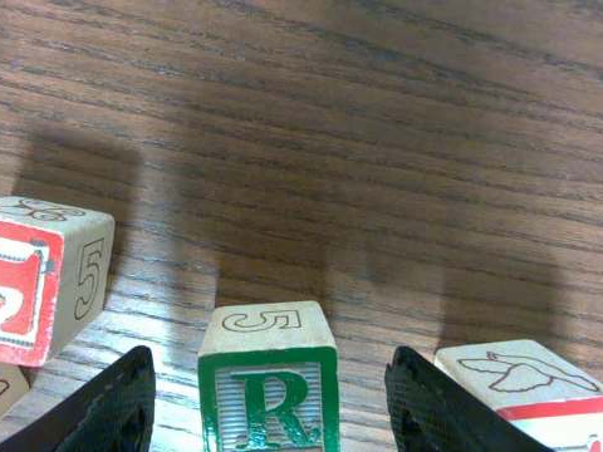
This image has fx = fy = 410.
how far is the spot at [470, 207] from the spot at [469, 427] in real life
Estimated: 2.7 inches.

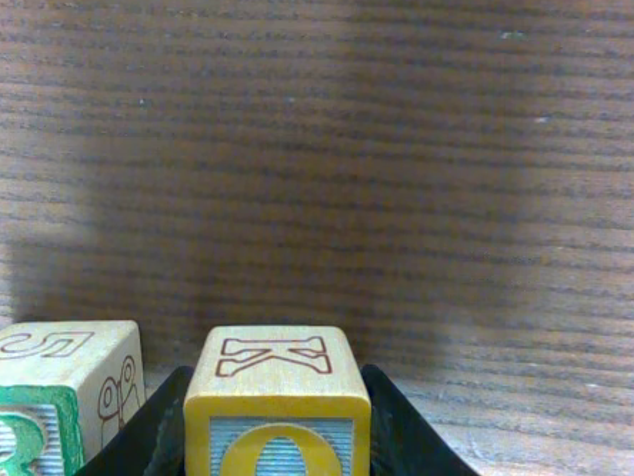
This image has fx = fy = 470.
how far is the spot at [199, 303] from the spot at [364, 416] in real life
Estimated: 1.8 inches.

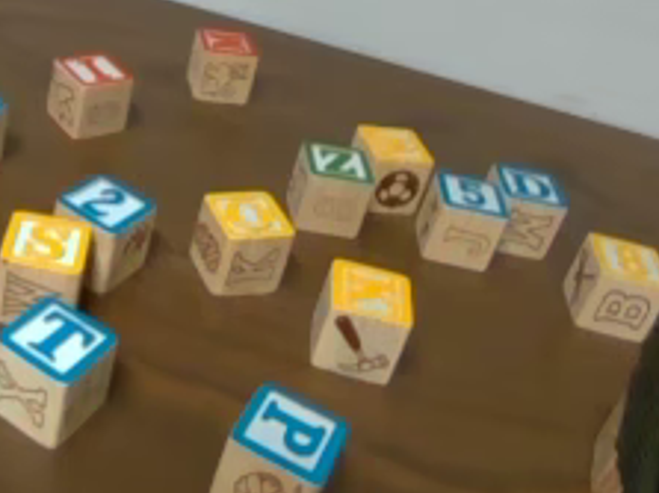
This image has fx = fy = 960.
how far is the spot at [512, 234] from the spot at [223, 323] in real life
Estimated: 6.2 inches.

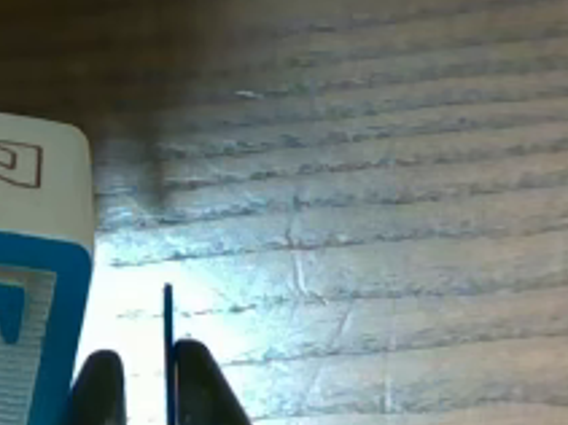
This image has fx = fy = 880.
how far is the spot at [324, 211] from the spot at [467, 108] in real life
Estimated: 0.9 inches.

